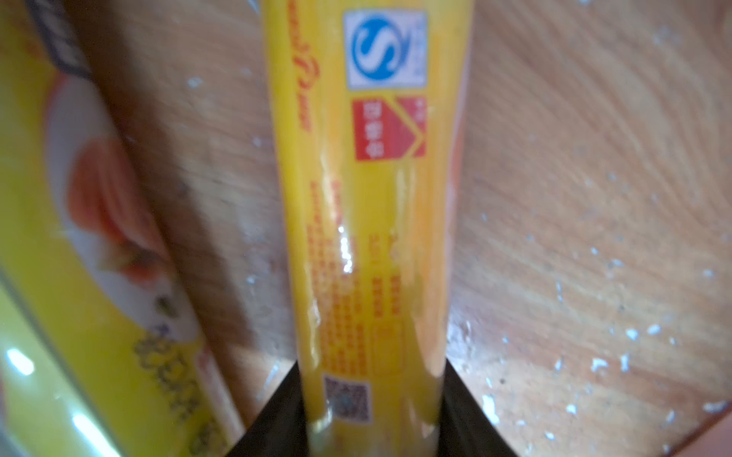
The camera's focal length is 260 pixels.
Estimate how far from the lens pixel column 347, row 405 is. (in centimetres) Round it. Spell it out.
Six centimetres
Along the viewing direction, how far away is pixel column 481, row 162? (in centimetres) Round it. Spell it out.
Eight centimetres
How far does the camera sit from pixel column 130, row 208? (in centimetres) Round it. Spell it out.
Six centimetres
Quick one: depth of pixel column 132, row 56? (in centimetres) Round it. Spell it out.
Seven centimetres
